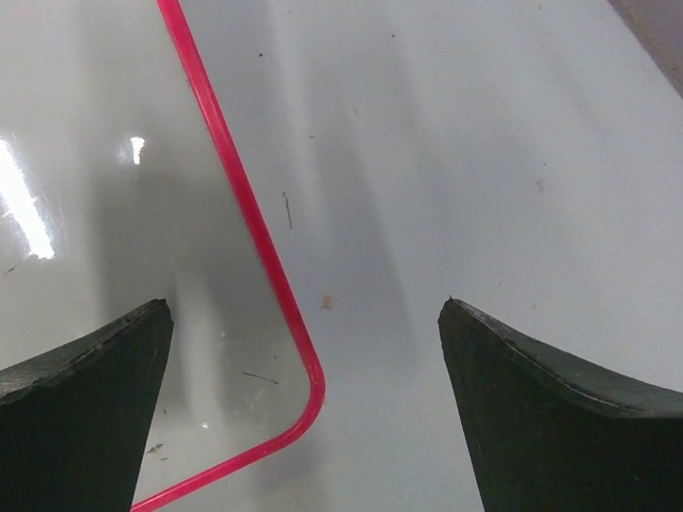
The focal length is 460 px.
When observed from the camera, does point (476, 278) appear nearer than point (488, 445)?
No

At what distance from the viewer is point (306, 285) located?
0.762 ft

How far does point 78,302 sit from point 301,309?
0.380 feet

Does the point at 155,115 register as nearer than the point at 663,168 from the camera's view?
No

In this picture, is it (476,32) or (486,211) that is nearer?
(486,211)

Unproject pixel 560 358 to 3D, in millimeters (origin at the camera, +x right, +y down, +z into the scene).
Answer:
(44, 21, 96)

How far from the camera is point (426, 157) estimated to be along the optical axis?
0.892 feet

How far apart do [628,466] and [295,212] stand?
0.677 ft

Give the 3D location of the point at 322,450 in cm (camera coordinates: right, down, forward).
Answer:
(-0.8, 8.3, 19.5)

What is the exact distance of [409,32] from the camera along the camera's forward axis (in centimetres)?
32.7

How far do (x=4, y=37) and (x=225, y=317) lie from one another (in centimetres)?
30.5

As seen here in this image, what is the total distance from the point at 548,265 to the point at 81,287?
0.240 m

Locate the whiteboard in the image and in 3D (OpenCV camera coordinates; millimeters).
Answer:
(64,160), at (-173, -60, 272)

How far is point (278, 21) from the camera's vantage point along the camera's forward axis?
0.337 m

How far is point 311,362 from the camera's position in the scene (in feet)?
0.701

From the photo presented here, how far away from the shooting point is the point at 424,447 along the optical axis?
0.196 metres

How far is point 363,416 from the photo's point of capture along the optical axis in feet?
0.663

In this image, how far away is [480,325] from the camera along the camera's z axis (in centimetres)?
11.8
